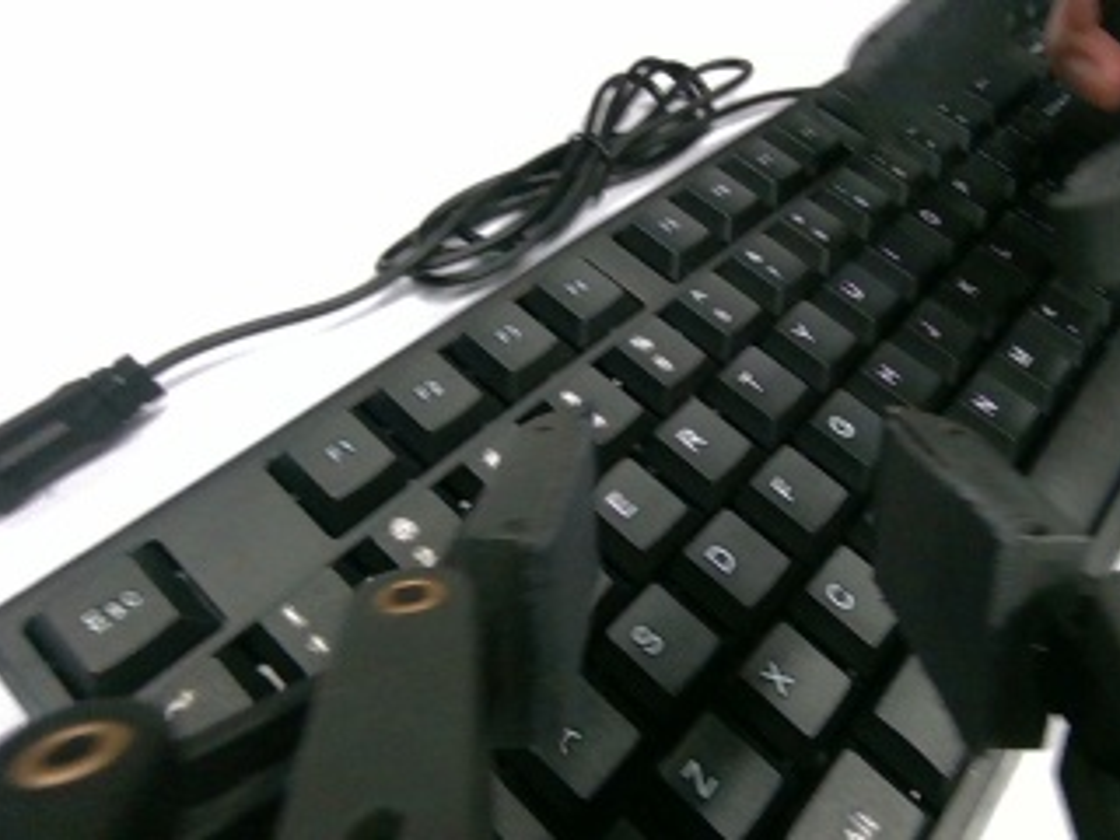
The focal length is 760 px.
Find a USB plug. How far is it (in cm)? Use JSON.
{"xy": [15, 456], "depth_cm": 13.1}
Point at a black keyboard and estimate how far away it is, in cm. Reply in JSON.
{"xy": [824, 285], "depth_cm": 17.0}
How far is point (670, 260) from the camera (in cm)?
16.7
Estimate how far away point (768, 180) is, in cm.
18.7
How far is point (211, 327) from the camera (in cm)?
16.5
